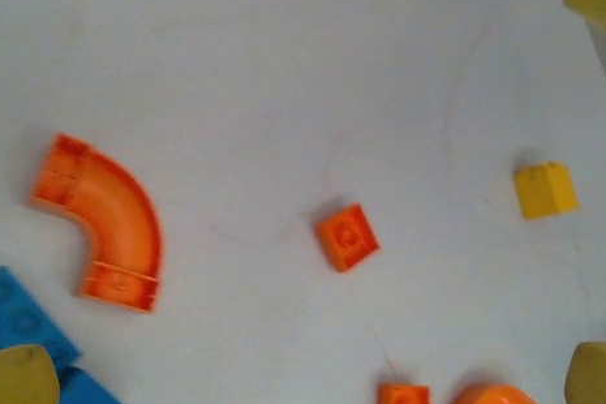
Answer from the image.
> A curtain drawn across the picture starting from the right side would cover which first, the orange arch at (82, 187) or the small orange brick at (346, 233)?
the small orange brick
> When adding a border on one side to centre the orange arch, which side is left without a border, left or right?
right
